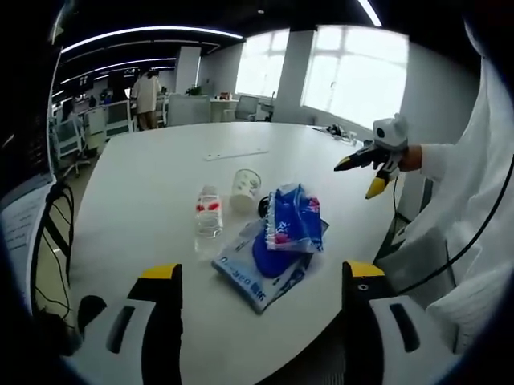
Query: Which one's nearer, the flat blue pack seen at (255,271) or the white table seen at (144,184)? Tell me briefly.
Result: The flat blue pack, by the look of it.
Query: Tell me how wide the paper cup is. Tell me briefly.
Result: 0.059m, roughly.
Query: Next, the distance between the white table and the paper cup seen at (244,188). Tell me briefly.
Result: Somewhere around 0.293m.
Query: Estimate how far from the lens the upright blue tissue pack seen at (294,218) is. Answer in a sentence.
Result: The upright blue tissue pack seen at (294,218) sits about 0.294m away.
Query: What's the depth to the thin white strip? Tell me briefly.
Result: About 0.667m from the camera.
